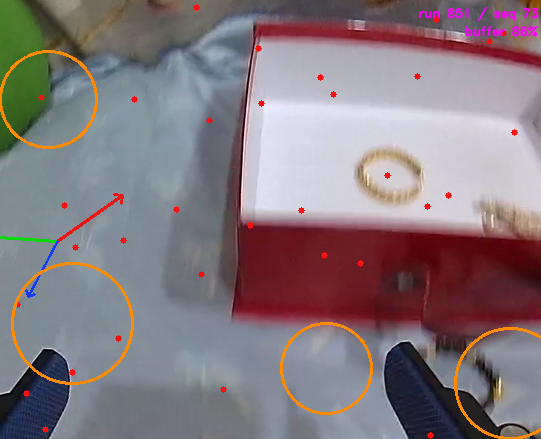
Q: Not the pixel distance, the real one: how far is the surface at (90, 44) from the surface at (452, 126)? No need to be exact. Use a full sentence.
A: Measured point to point, the surface at (90, 44) and the surface at (452, 126) are 437 mm apart.
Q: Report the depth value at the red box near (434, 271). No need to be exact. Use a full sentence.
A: Measured from the camera, the red box near (434, 271) is 230 mm away.
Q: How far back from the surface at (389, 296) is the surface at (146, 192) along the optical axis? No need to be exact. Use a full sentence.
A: The depth of the surface at (146, 192) minus the depth of the surface at (389, 296) comes out to 93 mm.
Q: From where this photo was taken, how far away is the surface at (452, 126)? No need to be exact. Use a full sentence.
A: The distance from the camera to the surface at (452, 126) is 414 mm.
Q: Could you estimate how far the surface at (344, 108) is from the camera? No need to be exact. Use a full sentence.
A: In this image, the depth of the surface at (344, 108) is roughly 426 mm.
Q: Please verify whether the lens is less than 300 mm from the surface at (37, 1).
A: no
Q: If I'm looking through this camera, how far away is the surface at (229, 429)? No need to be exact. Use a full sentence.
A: The depth of the surface at (229, 429) is 212 mm.
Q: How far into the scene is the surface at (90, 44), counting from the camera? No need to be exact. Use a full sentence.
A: From the lens, the surface at (90, 44) is about 479 mm away.
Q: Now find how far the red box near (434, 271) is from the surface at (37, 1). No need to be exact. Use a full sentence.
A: A string stretched from the surface at (37, 1) to the red box near (434, 271) would measure 508 mm.
